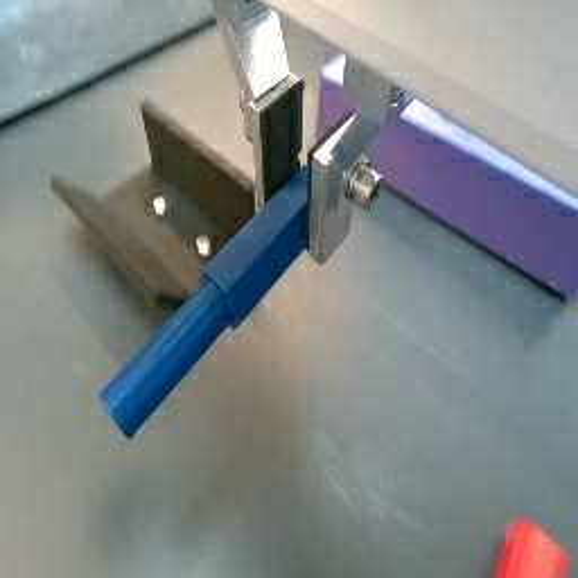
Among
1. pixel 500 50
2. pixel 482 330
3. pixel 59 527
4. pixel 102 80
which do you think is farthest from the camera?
pixel 102 80

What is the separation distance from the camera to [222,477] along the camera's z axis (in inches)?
7.42

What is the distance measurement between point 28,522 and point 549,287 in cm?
35.1

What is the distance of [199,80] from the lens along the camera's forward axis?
399 mm

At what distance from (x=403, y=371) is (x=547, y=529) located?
0.092 meters

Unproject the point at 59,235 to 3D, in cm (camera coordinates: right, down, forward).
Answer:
(-17.4, -3.1, 27.2)

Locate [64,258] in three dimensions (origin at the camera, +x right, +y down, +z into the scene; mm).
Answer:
(-163, -17, 261)

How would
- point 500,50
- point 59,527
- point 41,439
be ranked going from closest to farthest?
point 500,50 < point 59,527 < point 41,439

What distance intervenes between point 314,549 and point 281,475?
32mm

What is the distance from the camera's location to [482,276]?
0.871ft

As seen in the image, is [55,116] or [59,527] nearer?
[59,527]

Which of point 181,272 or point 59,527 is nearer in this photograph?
point 59,527

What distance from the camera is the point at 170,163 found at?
0.939 ft

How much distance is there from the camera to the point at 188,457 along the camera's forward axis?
0.193m

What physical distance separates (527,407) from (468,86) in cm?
20.9

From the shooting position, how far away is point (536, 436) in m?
0.205

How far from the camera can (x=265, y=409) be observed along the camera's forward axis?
0.683 feet

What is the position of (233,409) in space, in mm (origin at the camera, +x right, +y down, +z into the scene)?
(-29, 53, 207)

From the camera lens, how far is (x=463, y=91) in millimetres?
62

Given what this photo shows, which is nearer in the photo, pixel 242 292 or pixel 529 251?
pixel 242 292

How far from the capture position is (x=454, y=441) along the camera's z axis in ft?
0.663

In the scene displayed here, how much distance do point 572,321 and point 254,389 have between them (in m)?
0.227

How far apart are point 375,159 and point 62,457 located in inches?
10.96
